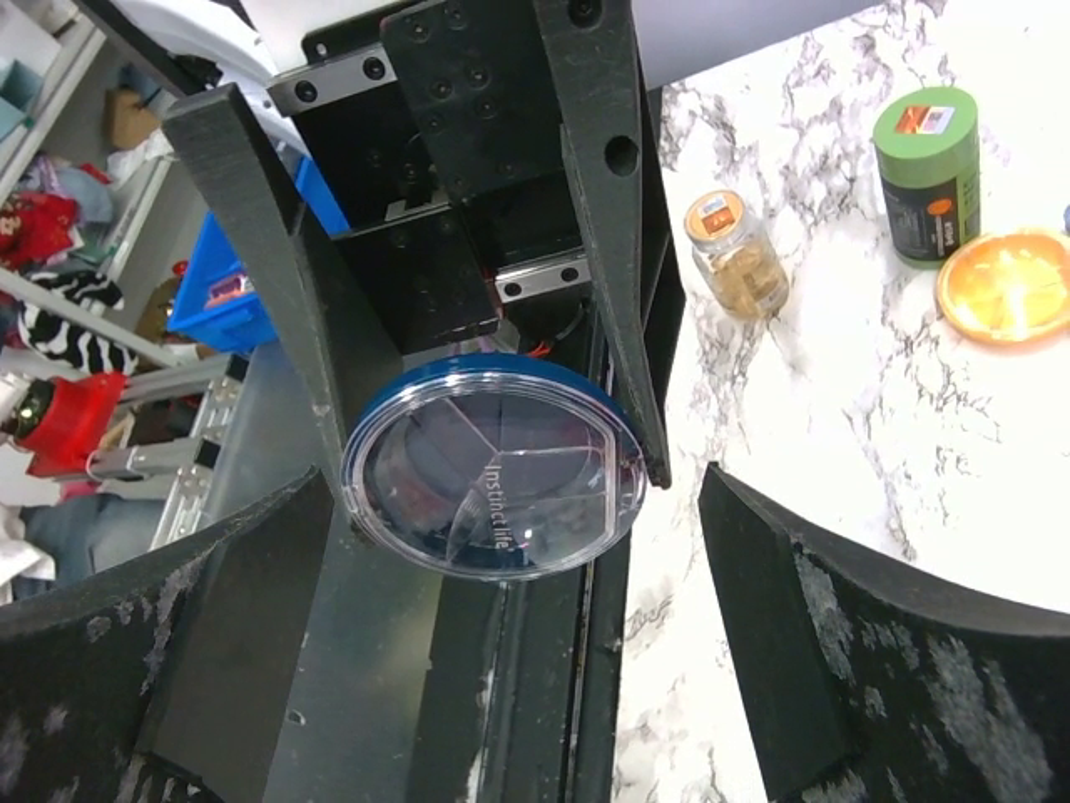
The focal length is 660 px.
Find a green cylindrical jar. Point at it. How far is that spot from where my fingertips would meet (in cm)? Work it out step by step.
Where the fingertips would meet: at (512, 492), depth ≈ 14.9 cm
Green cylindrical jar: at (927, 143), depth ≈ 34.3 cm
Forward = object depth − fingertip depth = 34.3 − 14.9 = 19.4 cm
Right of the fingertips ≈ 21.1 cm
Down from the fingertips ≈ -15.8 cm
Distance = √(forward² + right² + down²) = √(19.4² + 21.1² + (-15.8)²) = 32.7 cm
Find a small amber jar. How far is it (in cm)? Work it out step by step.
Location: (738, 260)
Edge pixels: (701, 271), (770, 241)
Size in the image = √((770 − 701)² + (271 − 241)²) = 75 px
True size ≈ 4.8 cm
Distance from the camera = focal length × true size / size in the image = 660 × 4.8 / 75 = 42.2 cm
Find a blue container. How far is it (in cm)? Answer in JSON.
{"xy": [236, 325], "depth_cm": 77.2}
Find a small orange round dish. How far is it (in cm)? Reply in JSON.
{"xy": [1005, 283], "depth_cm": 38.4}
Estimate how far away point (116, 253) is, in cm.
182.7
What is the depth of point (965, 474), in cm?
36.5
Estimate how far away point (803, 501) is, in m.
0.406
